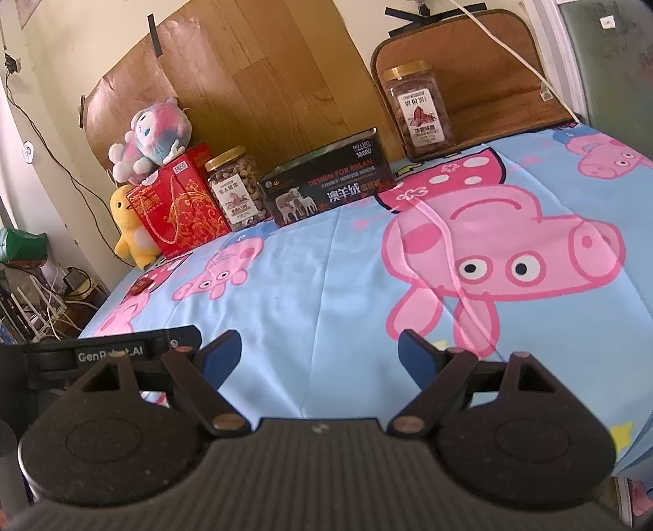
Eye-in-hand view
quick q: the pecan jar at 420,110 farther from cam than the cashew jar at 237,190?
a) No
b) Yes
a
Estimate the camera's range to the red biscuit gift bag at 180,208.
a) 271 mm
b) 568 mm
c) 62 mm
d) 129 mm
b
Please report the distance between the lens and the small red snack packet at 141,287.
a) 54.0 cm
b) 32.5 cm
a
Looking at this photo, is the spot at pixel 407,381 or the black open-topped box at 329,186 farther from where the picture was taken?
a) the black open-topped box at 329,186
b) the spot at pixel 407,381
a
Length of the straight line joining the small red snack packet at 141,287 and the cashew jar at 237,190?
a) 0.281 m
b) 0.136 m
a
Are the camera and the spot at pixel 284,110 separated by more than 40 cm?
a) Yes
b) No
a
